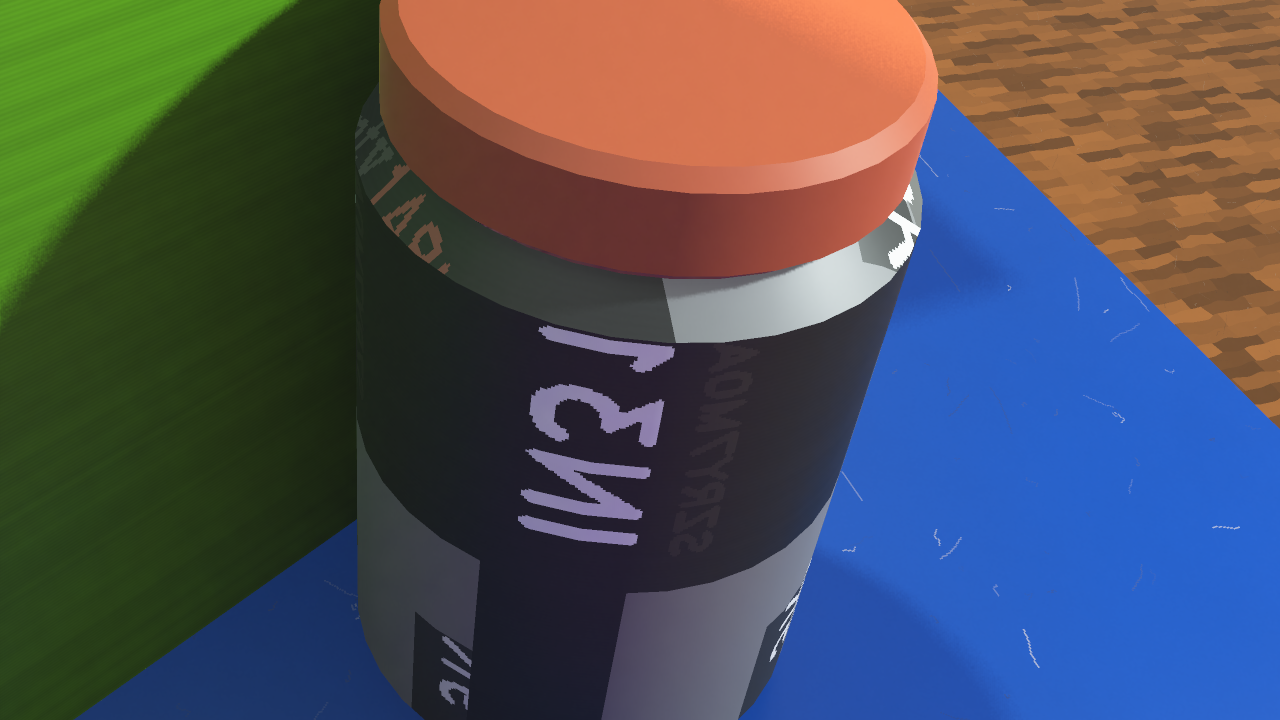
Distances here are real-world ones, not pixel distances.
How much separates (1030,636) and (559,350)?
0.133 metres

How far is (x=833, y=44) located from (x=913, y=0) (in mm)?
1707

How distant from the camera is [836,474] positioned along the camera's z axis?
19.7 cm

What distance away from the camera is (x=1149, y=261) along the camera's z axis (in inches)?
56.35

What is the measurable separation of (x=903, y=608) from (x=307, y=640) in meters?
0.104

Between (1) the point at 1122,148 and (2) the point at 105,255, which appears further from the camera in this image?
(1) the point at 1122,148

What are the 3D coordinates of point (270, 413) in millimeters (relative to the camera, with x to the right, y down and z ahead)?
(-56, 8, 215)

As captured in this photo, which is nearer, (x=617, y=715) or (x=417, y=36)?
(x=417, y=36)

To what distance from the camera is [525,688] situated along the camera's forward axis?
7.85 inches

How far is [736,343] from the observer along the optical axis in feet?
0.513

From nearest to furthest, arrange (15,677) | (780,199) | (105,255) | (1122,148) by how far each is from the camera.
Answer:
(780,199), (105,255), (15,677), (1122,148)

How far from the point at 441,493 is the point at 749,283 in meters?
0.051

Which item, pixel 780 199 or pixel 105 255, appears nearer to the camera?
pixel 780 199

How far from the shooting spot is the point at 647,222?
0.482 ft

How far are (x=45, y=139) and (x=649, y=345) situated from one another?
7.1cm

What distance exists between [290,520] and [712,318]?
108 mm

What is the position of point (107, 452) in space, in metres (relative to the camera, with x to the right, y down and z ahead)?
(-0.072, 0.012, 0.190)

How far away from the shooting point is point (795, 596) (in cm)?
21.4

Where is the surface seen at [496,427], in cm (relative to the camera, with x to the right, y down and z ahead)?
(-1.7, 0.8, 16.8)

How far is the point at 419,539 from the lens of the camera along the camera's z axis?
191 mm

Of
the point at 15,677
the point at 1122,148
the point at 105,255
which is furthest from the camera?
the point at 1122,148

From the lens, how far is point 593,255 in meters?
0.151

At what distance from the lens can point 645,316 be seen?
154mm
